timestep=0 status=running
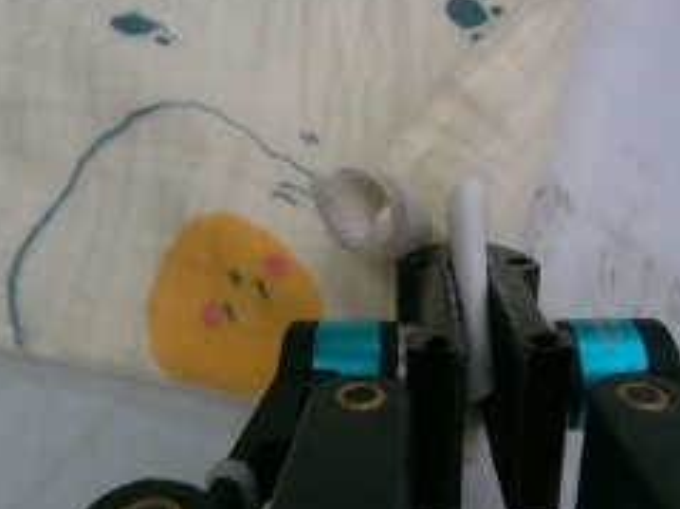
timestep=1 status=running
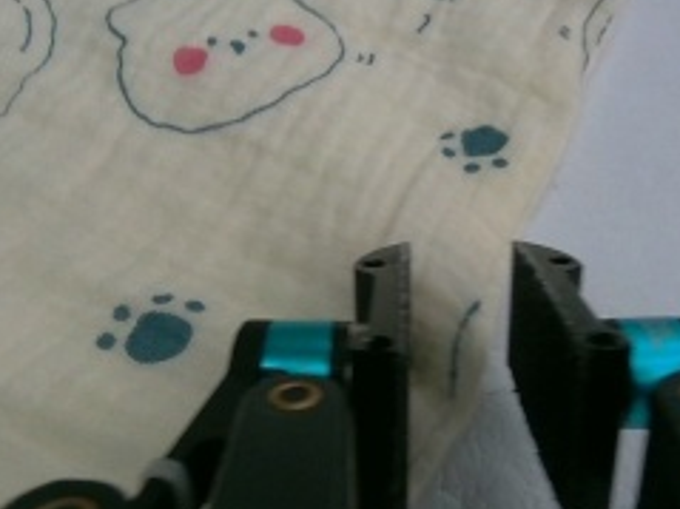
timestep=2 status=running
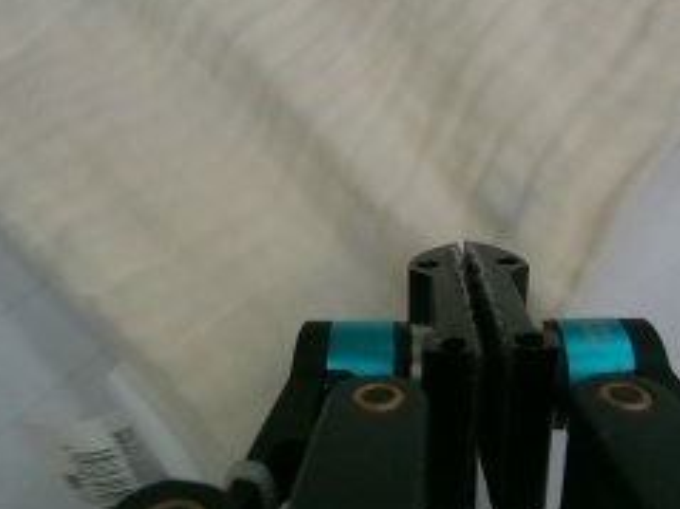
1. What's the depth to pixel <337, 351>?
~0.087 m
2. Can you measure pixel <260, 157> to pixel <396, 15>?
~0.061 m
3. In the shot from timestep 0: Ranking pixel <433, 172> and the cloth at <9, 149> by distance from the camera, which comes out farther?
the cloth at <9, 149>
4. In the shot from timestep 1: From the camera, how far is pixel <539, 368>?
~0.082 m
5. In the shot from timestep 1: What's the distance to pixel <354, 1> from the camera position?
~0.158 m
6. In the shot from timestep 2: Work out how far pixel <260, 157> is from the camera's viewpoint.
~0.182 m
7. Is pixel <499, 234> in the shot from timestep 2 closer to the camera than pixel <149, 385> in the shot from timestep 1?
nope
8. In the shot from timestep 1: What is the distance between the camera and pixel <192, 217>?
~0.114 m
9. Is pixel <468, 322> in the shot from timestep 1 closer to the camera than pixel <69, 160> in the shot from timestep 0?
yep
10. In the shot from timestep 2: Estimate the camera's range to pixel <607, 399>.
~0.068 m
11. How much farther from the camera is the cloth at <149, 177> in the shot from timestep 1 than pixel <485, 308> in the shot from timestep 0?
0.027 m
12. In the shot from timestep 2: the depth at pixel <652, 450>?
~0.059 m
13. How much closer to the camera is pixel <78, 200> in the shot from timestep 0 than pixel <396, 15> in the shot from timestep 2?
0.054 m
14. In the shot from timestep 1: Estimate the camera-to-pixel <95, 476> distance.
~0.091 m
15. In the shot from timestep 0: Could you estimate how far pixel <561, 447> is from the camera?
~0.075 m
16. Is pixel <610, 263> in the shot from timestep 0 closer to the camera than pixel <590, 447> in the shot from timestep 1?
nope
